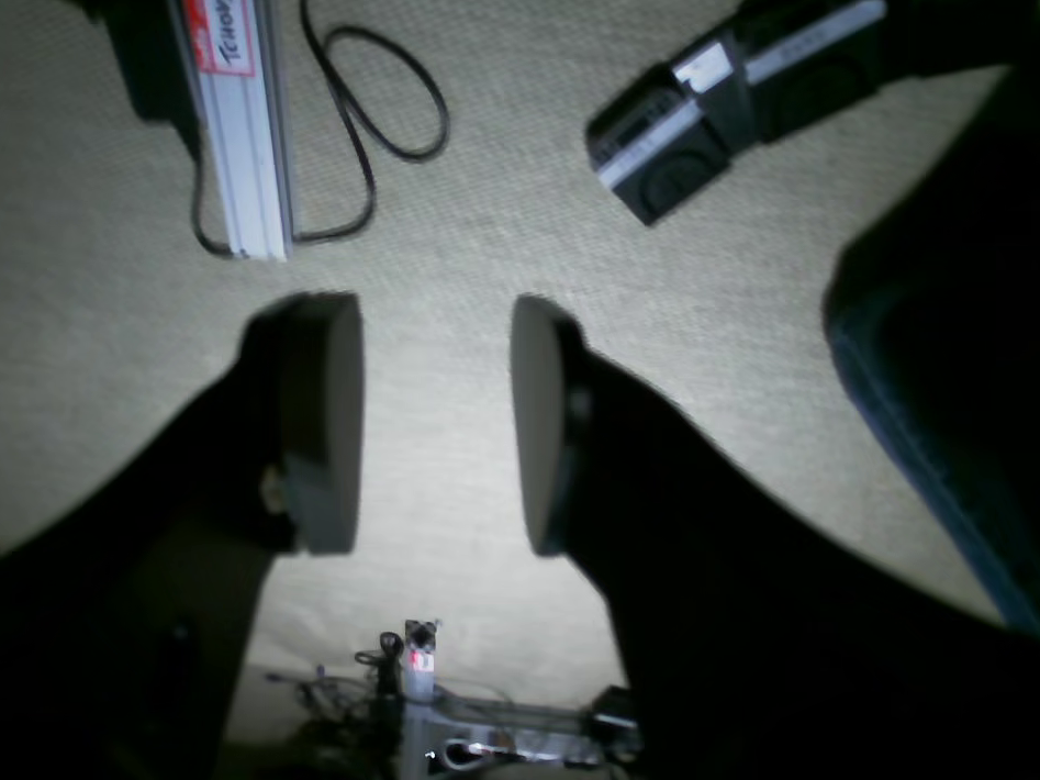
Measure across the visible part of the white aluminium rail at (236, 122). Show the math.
Actual span ≈ 8.0 cm
Opposite edges: (201, 128), (282, 115)
Apparent span = sqrt((282 - 201)^2 + (128 - 115)^2) = 82 px
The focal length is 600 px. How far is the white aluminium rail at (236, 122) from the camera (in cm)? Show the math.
Depth = focal length * actual span / apparent span = 600 * 8.0 / 82 = 58.5 cm
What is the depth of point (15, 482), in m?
1.134
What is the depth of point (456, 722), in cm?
137.3
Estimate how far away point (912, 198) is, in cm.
60.3
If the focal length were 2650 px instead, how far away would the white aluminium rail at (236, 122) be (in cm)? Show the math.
Depth = focal length * actual span / apparent span = 2650 * 8.0 / 82 = 258.5 cm
